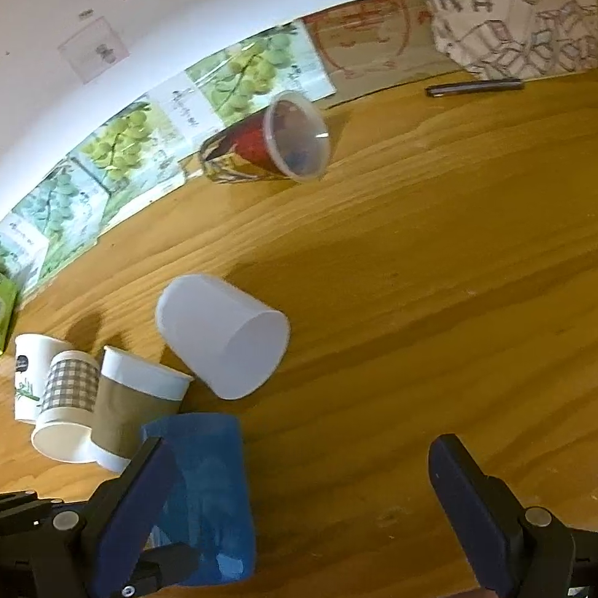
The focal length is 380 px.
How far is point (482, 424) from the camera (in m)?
0.20
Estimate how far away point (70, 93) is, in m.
0.34
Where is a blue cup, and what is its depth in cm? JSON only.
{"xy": [206, 512], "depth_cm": 18.2}
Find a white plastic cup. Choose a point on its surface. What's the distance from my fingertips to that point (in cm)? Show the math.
Where the fingertips would meet: at (306, 441), depth ≈ 12.9 cm
White plastic cup: at (230, 337), depth ≈ 22.1 cm
Ahead = object depth - fingertip depth = 22.1 - 12.9 = 9.2 cm
Right of the fingertips ≈ -4.4 cm
Down from the fingertips ≈ -3.6 cm
Distance = sqrt(ahead^2 + right^2 + down^2) = sqrt(9.2^2 + (-4.4)^2 + (-3.6)^2) = 10.8 cm
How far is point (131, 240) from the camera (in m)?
0.41
